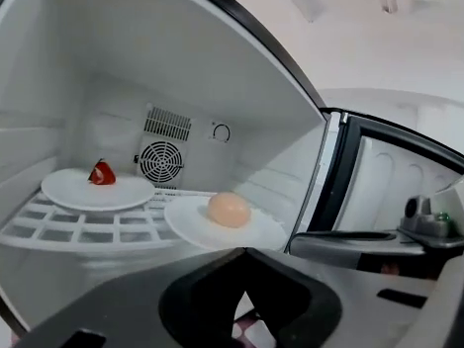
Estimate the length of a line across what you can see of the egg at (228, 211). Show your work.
Physical size: about 4.0 cm
Edge pixels: (226, 225), (232, 192)
Size in pixels = sqrt((232 - 226)^2 + (225 - 192)^2) = 34 px
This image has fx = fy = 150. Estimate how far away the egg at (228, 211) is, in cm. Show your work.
Distance = focal length * physical size / size in pixels = 150 * 4.0 / 34 = 17.6 cm
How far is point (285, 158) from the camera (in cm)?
27.6
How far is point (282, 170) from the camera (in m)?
0.278
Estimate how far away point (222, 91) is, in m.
0.200
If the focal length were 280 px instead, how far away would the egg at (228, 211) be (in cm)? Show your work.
Distance = focal length * physical size / size in pixels = 280 * 4.0 / 34 = 32.9 cm
